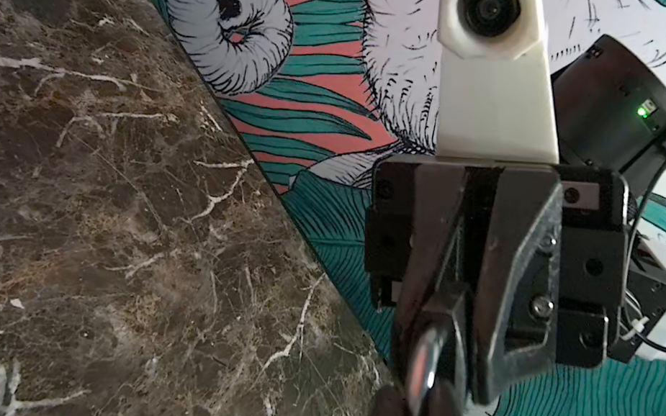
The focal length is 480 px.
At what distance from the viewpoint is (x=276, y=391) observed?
1.681 ft

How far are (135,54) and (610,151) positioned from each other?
0.541 m

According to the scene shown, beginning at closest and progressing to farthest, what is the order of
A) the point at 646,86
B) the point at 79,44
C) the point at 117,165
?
1. the point at 646,86
2. the point at 117,165
3. the point at 79,44

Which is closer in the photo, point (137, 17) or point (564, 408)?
point (137, 17)

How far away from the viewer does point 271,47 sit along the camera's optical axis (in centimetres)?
73.4

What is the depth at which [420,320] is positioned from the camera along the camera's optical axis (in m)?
0.116

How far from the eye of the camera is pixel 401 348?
4.87 inches

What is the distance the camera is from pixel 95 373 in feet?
1.255

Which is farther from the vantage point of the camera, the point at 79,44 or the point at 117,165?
the point at 79,44

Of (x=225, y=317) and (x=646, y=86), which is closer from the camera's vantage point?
(x=646, y=86)

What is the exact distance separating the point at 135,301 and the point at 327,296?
284 mm

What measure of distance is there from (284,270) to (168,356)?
0.201 meters

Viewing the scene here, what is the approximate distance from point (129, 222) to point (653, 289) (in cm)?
41.6

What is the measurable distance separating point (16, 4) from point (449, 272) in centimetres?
51.2

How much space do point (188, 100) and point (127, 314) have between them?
0.958 ft

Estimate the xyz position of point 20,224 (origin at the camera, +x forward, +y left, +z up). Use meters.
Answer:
(0.390, 0.215, -0.006)

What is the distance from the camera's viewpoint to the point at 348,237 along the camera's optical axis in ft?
2.525

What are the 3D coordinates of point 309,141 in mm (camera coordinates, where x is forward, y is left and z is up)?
(751, 31, 99)

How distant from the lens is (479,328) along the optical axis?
120 millimetres

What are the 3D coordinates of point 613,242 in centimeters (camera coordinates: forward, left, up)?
(16.8, -10.4, -1.2)

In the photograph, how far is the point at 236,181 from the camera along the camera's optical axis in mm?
636

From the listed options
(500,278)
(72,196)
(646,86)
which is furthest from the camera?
(72,196)

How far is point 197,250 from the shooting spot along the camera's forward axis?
52.2cm
